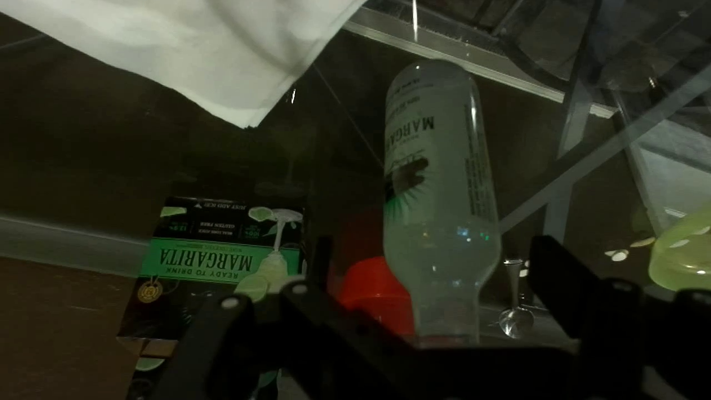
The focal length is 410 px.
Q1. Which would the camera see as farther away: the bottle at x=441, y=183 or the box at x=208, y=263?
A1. The box.

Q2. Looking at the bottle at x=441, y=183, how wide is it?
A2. Approx. 4.3 cm.

